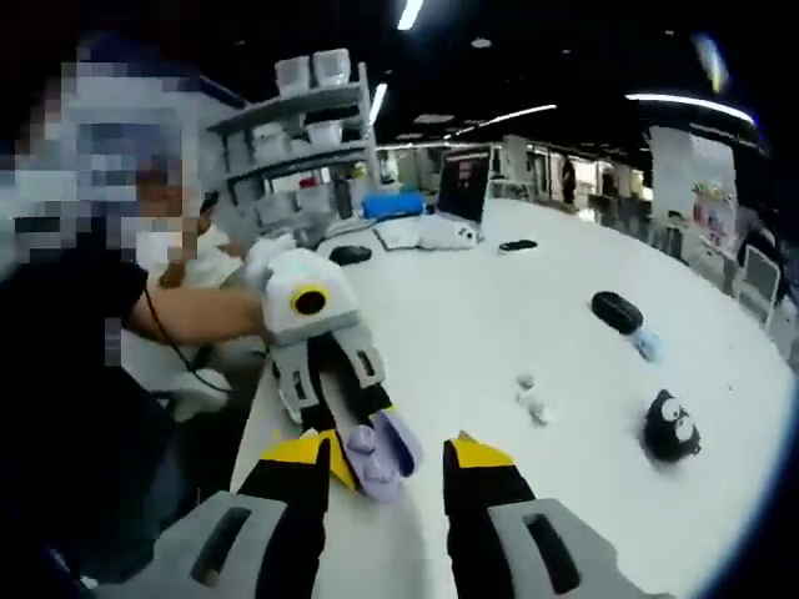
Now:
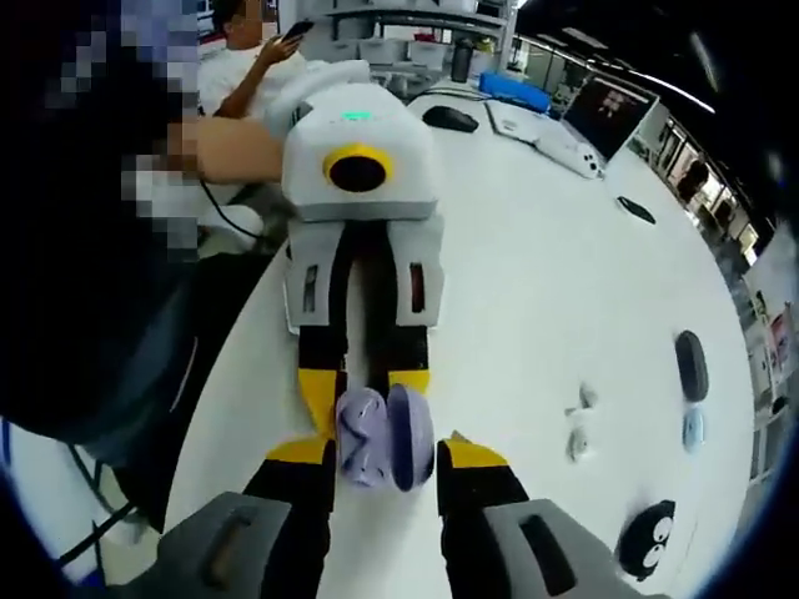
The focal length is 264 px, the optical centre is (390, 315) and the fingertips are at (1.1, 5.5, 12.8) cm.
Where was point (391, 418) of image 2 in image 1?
[383, 434]
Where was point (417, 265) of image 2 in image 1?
[361, 351]
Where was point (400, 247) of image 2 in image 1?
[345, 344]
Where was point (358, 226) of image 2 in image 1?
[315, 340]
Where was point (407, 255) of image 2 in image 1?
[352, 346]
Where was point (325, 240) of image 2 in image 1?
[298, 353]
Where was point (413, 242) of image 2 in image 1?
[353, 338]
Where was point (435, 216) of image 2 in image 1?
[361, 320]
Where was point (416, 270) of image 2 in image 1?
[361, 353]
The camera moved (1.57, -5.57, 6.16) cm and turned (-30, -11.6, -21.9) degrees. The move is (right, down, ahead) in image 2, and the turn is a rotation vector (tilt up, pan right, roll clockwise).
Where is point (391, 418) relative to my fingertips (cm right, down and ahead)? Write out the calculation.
Match in image 1: (383, 434)
Lens distortion: small
Corrected for the turn = (383, 434) rotated by (30, 11.6, 21.9) degrees = (420, 291)
Parallax in y = 291 - 418 = -127 px
Pixels from centre = 291 - 315 = -24 px
Depth = (focal length * move down - pixels from centre * move ahead) / parallax = (264 * (-5.57) - (-24) * 6.16) / (-127) = (-1470.48 - (-147.84)) / (-127) = -1322.64 / (-127) = 10.4 cm
Right of the camera: about 0.1 cm
Down from the camera: about 4.3 cm
From the fingertips = (right, down, depth) - fingertips = (0.1, 4.3, 10.4) - (1.1, 5.5, 12.8) = (-1.0, -1.2, -2.4) cm
If I closed now, would that point be between the fingertips? maybe
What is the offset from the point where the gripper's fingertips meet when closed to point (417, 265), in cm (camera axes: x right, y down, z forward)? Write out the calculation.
Match in image 1: (361, 351)
Lens distortion: small
Corrected for the turn = (361, 351) rotated by (30, 11.6, 21.9) degrees = (430, 206)
Parallax in y = 206 - 265 = -59 px
Pixels from centre = 206 - 315 = -109 px
Depth = (focal length * move down - pixels from centre * move ahead) / parallax = (264 * (-5.57) - (-109) * 6.16) / (-59) = (-1470.48 - (-671.44)) / (-59) = -799.04 / (-59) = 13.5 cm
Right of the camera = (x - centre x) * depth / focal length = (417 - 390) * 13.5 / 264 = 1.4 cm
Down from the camera = (y - centre y) * depth / focal length = (265 - 315) * 13.5 / 264 = -2.6 cm
From the fingertips = (right, down, depth) - fingertips = (1.4, -2.6, 13.5) - (1.1, 5.5, 12.8) = (0.3, -8.1, 0.7) cm
If I closed now, would that point be between the fingertips? no
